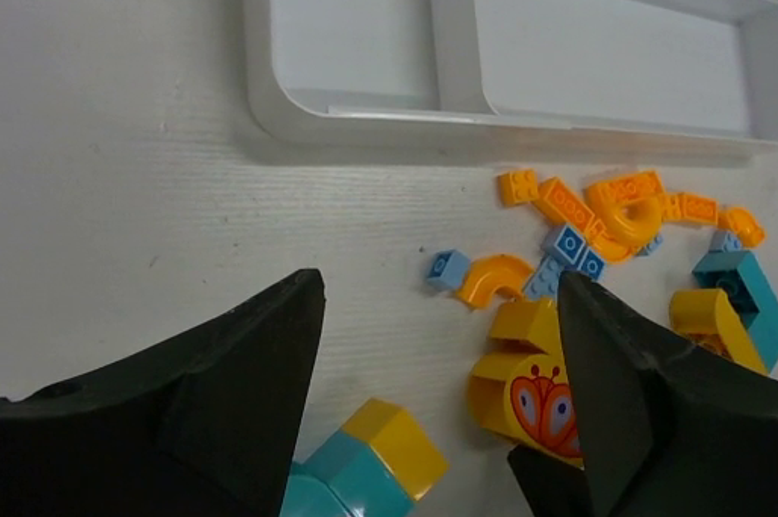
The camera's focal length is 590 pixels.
**Question:** Lateral offset direction of the white tray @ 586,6 relative to the TCP: left or right?
**Answer:** right

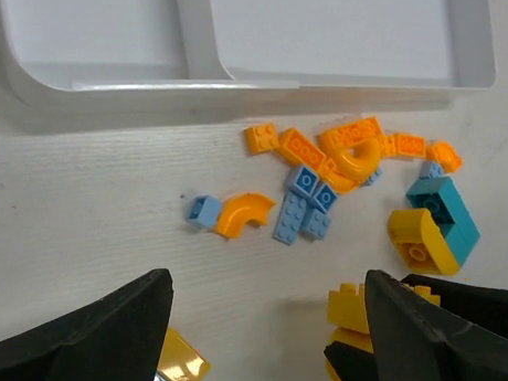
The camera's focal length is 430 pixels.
**Question:** Lateral offset direction of the white tray @ 95,42 relative to the TCP: left or right?
**Answer:** left

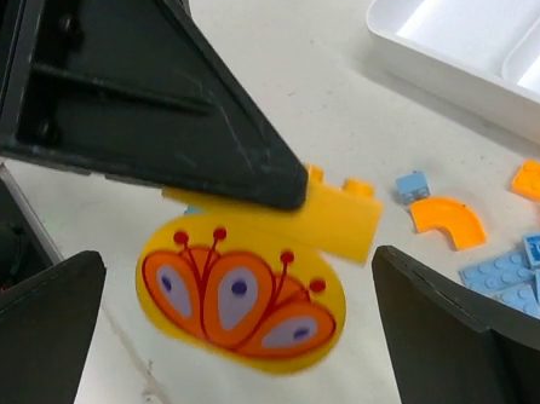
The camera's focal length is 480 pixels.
**Question:** Lateral offset direction of the white tray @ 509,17 relative to the TCP: left or right?
**Answer:** right

